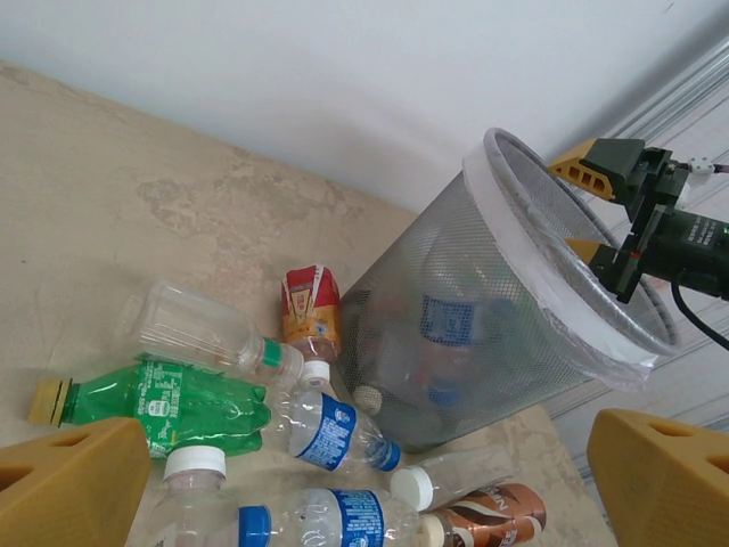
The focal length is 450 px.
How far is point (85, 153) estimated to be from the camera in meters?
0.46

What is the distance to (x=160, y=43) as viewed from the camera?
1.718ft

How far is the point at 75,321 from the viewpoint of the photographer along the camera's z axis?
13.83 inches

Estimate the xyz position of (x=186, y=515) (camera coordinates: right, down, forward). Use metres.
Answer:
(-0.105, 0.147, 0.265)

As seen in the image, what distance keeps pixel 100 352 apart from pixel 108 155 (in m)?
0.24

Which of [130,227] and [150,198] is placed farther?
[150,198]

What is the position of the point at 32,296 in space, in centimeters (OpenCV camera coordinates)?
(-25.5, 2.0, 34.2)

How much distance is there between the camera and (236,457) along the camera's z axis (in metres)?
0.37

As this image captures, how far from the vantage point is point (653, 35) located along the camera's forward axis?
28.80 inches

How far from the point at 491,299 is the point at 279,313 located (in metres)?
0.24

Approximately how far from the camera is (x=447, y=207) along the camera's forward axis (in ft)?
1.35

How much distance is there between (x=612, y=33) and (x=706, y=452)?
83.4 cm

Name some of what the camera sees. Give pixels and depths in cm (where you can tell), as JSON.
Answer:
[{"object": "green bottle", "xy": [172, 399], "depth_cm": 32.2}, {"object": "clear capped bottle", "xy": [456, 472]}, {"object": "red-labelled bottle", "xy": [310, 311], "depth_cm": 45.5}]

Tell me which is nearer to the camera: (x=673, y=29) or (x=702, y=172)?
(x=702, y=172)

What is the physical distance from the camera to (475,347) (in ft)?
1.24

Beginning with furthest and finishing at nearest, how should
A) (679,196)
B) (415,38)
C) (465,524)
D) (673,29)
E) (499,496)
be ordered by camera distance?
(673,29)
(415,38)
(499,496)
(465,524)
(679,196)

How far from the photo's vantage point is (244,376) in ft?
1.24

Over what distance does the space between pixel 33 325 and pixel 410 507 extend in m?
0.33
